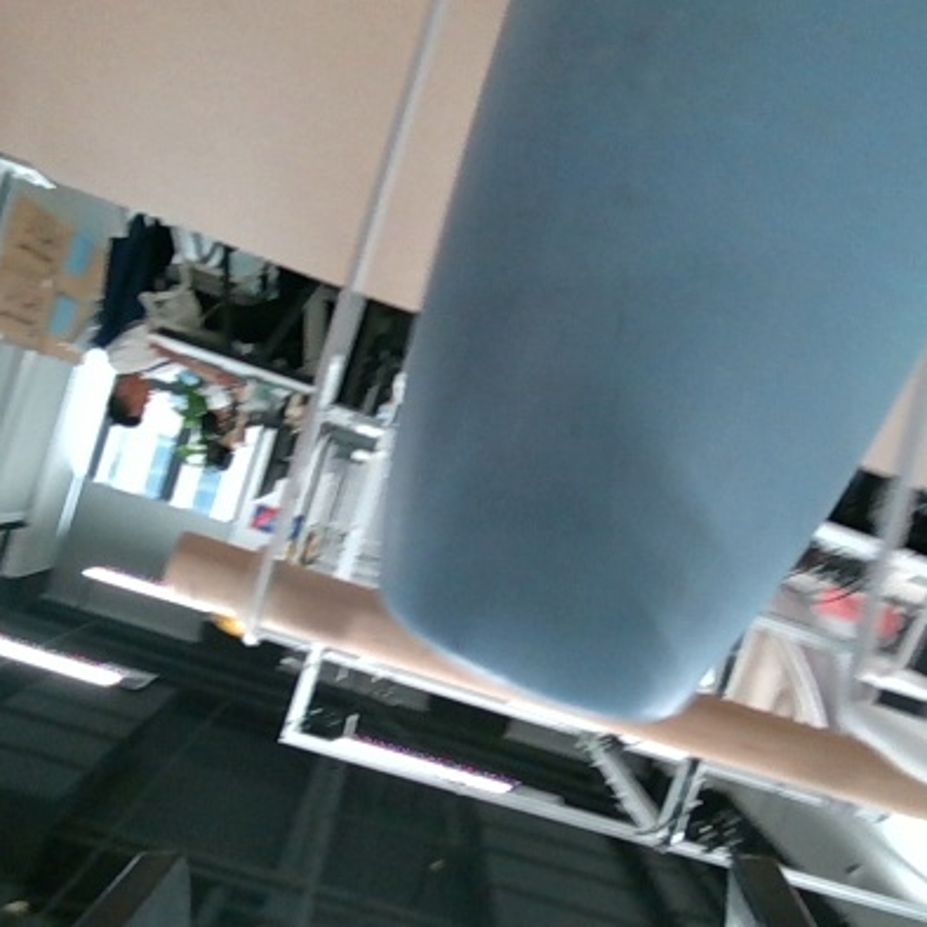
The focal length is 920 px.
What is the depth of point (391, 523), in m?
0.155
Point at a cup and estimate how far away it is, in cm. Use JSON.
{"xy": [697, 344], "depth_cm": 12.7}
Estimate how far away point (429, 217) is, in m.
0.529
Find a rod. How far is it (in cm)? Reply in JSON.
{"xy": [815, 756], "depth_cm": 19.1}
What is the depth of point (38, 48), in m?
0.457
